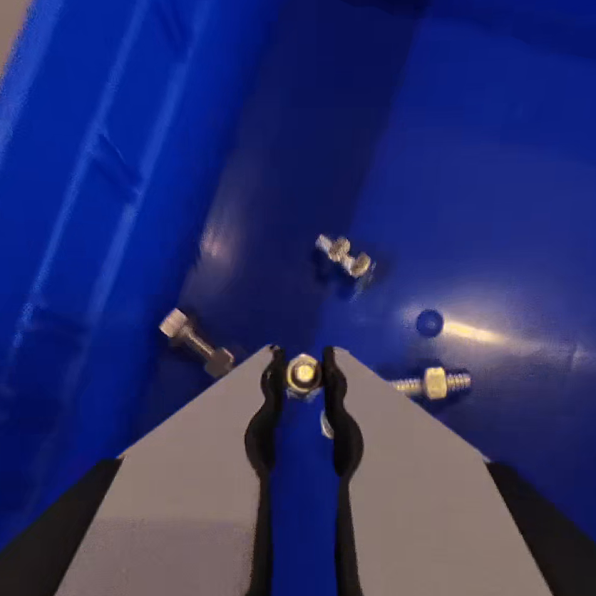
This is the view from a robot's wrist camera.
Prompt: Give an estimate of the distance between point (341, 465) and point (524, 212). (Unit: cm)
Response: 15.1 centimeters

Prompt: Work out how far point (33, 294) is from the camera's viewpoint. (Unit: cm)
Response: 14.2 centimeters

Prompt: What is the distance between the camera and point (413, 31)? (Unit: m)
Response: 0.247 meters

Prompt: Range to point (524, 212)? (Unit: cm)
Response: 22.2 centimeters

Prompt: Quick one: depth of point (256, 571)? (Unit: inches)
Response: 2.7 inches

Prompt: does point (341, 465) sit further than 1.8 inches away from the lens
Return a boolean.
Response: true

